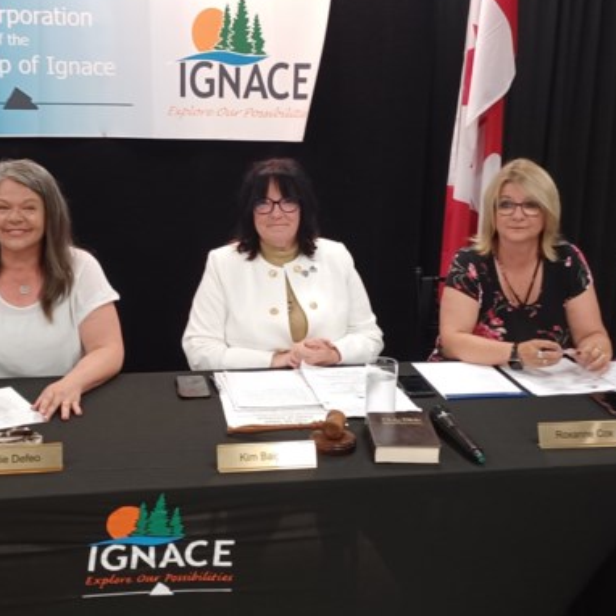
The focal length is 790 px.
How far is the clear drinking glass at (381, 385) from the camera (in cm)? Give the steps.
Opposite edges: (381, 357), (381, 413)
Actual size ≈ 11.0 cm
Size in the image = 413 - 357 = 56 px
Distance = focal length × actual size / size in the image = 790 × 11.0 / 56 = 155.2 cm
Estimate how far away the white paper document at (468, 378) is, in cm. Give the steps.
Opposite edges: (412, 365), (525, 393)
Actual size ≈ 26.8 cm
Size in the image = √((525 - 412)² + (393 - 365)²) = 116 px
Distance = focal length × actual size / size in the image = 790 × 26.8 / 116 = 182.5 cm
